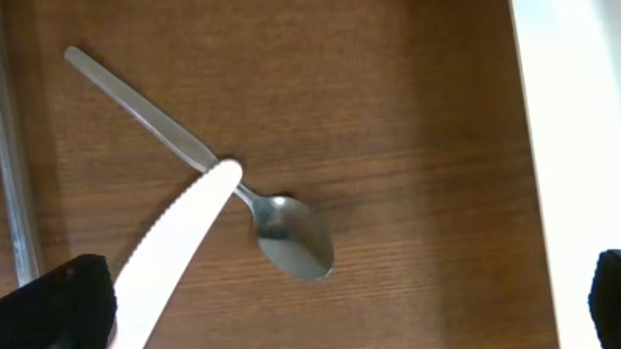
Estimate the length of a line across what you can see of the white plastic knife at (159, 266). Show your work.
True span ≈ 2.1 cm
Edges: (133, 252), (178, 277)
Span in the image = √((178 - 133)² + (277 - 252)²) = 51 px
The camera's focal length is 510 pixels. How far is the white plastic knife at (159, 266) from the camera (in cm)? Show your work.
Distance from the camera = focal length × true span / span in the image = 510 × 2.1 / 51 = 21.0 cm
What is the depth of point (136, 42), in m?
0.21
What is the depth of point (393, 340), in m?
0.22
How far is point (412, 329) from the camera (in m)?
0.22
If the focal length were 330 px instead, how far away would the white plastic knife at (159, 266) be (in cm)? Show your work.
Distance from the camera = focal length × true span / span in the image = 330 × 2.1 / 51 = 13.6 cm
